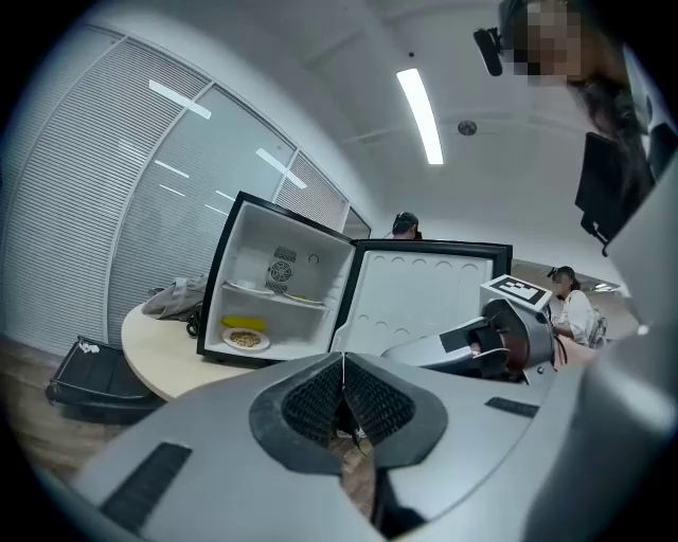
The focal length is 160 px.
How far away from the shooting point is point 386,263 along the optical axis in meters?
0.431

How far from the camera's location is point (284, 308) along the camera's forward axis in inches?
24.13

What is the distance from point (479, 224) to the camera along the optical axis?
195.7 centimetres

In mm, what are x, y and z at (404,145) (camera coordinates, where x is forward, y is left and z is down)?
(2000, -993, -1964)

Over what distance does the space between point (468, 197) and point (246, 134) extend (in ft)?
10.391

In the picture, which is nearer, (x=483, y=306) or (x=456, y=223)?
(x=483, y=306)

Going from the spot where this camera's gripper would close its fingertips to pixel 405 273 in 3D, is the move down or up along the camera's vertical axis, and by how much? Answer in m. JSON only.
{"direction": "up", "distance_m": 0.049}

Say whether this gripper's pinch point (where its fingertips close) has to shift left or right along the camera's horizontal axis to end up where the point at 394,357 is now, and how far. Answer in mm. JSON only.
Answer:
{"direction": "right", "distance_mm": 35}

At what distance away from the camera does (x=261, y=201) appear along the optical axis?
0.382 meters

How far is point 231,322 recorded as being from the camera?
48.7 centimetres

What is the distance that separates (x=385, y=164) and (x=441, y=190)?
111.8cm

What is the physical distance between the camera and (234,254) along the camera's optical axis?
1.534 feet

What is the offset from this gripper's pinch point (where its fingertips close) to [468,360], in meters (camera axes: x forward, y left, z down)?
(-0.024, -0.082, 0.009)

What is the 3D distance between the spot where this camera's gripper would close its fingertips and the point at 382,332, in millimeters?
313

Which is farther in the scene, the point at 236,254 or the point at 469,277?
the point at 236,254

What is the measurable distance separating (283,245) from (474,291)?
62.1cm

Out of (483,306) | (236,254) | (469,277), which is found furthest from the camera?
(236,254)

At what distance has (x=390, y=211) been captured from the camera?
2.986 metres

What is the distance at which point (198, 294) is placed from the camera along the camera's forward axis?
53.5cm

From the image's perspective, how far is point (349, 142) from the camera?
2.070 metres

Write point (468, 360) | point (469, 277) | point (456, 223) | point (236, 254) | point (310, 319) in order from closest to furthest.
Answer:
point (468, 360), point (469, 277), point (236, 254), point (310, 319), point (456, 223)

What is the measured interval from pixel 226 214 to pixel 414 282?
142.5 centimetres

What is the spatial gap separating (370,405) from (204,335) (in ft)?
1.482

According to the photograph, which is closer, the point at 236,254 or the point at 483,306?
the point at 483,306

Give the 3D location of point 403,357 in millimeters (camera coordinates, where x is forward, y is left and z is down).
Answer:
(109, -48, 65)

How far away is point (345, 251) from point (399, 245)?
20.2 centimetres

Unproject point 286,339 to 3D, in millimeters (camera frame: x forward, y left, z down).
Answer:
(560, 201, 253)
